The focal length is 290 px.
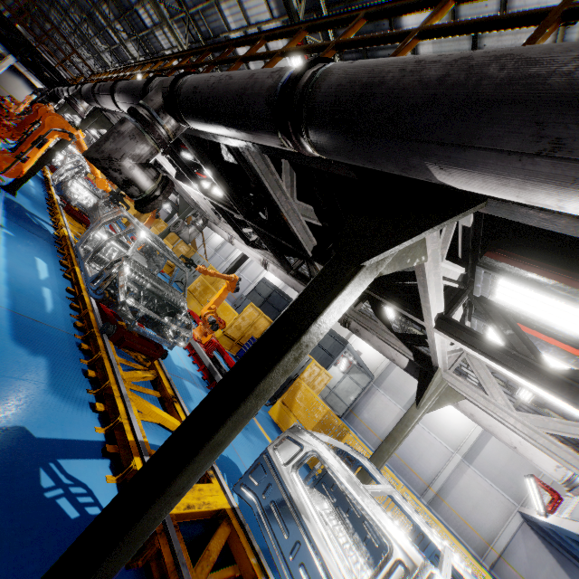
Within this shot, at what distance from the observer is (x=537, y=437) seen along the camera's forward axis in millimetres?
3811

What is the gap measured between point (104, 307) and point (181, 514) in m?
4.04

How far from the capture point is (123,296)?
15.4 feet

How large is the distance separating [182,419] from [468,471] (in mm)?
23718

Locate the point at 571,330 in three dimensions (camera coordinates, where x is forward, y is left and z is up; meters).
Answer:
(2.37, -2.30, -0.34)

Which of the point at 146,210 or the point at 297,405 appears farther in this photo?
the point at 297,405

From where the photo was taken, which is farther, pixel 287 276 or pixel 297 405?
pixel 297 405

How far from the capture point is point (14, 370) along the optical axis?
10.4 ft

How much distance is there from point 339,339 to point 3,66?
4424cm

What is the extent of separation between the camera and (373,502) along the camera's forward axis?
203 centimetres

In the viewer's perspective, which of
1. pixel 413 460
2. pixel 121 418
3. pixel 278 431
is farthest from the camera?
pixel 413 460

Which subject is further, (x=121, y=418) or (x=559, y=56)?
(x=121, y=418)

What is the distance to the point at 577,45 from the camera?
879mm

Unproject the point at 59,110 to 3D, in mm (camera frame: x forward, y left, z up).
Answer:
(13281, 10563, 8197)

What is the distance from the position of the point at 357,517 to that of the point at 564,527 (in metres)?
13.1

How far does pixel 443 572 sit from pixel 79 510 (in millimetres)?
2863

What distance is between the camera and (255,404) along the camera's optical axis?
4.76 feet

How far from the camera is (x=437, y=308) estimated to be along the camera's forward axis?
9.91 ft

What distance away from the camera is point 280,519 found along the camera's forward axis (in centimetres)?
204

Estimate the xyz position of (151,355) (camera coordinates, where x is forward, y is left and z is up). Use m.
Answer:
(5.25, 2.50, -1.19)

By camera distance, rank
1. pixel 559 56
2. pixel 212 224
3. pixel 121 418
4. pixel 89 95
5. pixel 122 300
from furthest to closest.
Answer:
pixel 212 224 → pixel 89 95 → pixel 122 300 → pixel 121 418 → pixel 559 56

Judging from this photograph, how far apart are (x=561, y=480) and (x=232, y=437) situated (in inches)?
184

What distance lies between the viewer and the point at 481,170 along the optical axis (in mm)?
1072
